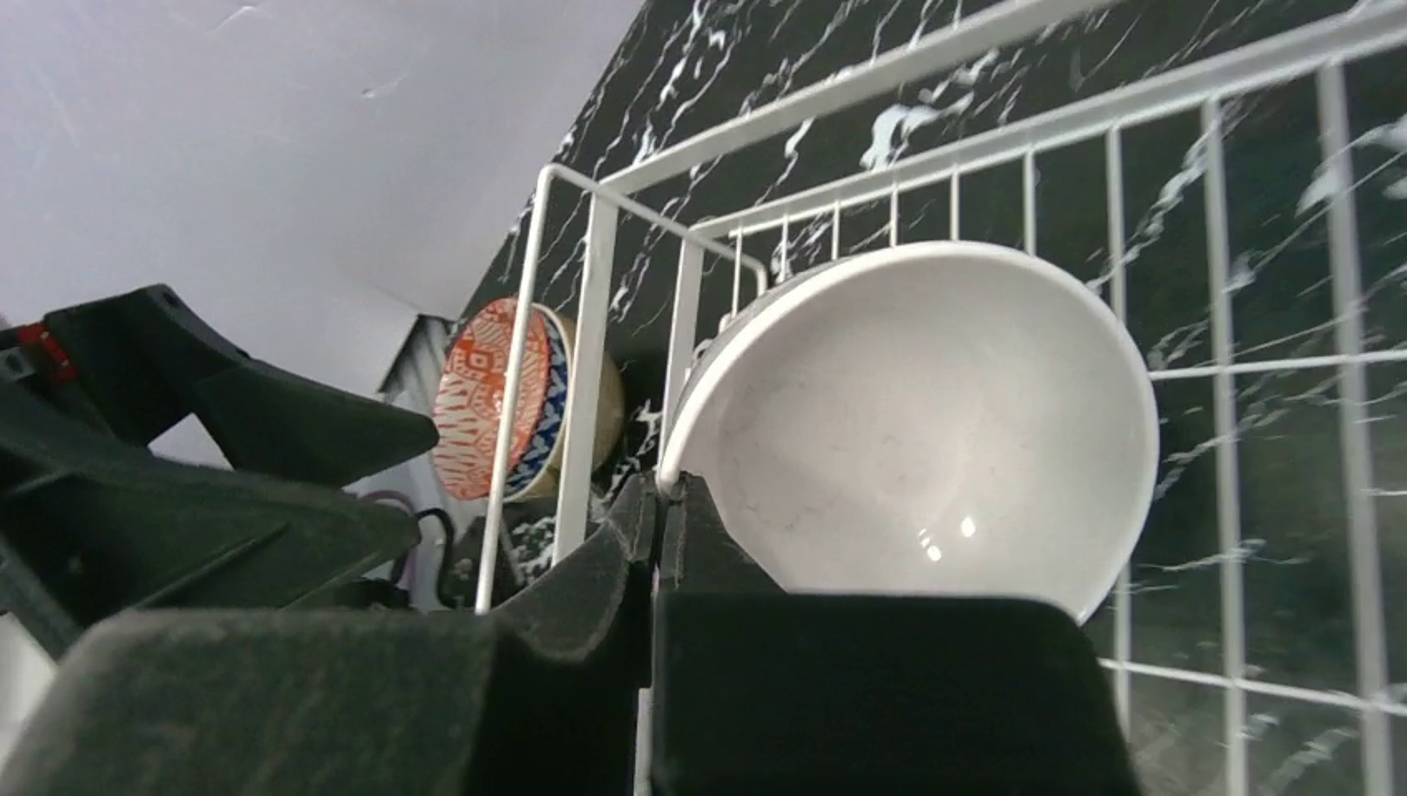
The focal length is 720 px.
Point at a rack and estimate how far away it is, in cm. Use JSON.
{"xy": [1311, 50], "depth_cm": 22.8}
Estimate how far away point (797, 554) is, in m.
0.191
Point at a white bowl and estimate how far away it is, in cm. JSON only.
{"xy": [916, 430], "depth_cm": 18.6}
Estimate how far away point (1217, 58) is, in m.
0.252
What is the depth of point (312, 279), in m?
0.578
